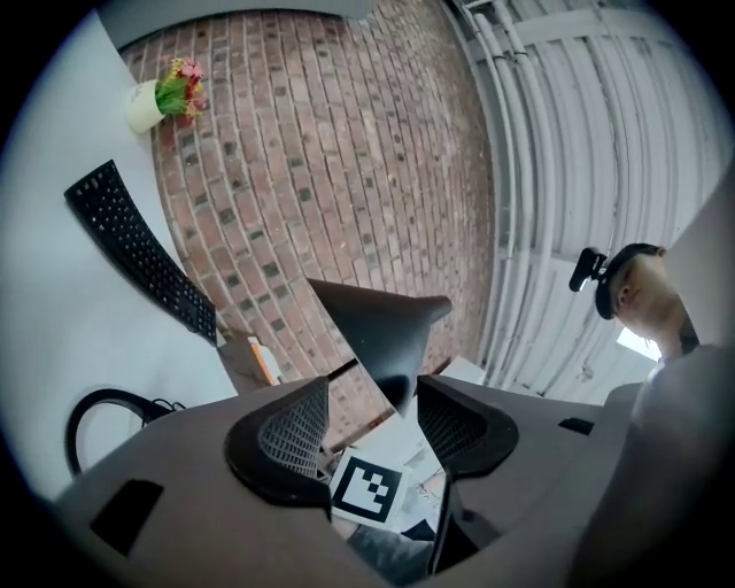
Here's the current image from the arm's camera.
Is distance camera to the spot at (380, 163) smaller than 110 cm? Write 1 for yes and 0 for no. 1
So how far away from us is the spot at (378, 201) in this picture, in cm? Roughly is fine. 60 cm
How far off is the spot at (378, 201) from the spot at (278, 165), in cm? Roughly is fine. 36 cm
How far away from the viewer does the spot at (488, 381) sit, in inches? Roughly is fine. 72 in
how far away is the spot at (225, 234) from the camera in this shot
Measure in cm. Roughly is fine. 38 cm
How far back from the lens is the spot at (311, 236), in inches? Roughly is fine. 20 in
